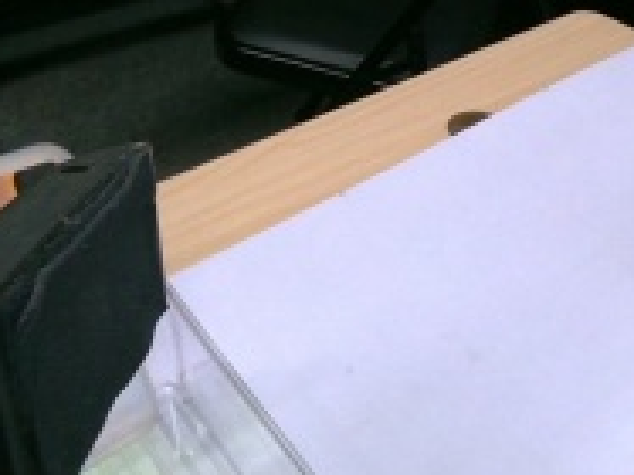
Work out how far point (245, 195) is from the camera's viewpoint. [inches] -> Maybe 19.7 inches.
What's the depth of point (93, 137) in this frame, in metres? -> The depth is 1.550 metres.
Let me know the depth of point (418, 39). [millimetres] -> Approximately 899 millimetres.
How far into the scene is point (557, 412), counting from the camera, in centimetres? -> I'd say 35.6 centimetres.
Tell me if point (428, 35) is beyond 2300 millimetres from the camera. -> no
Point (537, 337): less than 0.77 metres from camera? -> yes
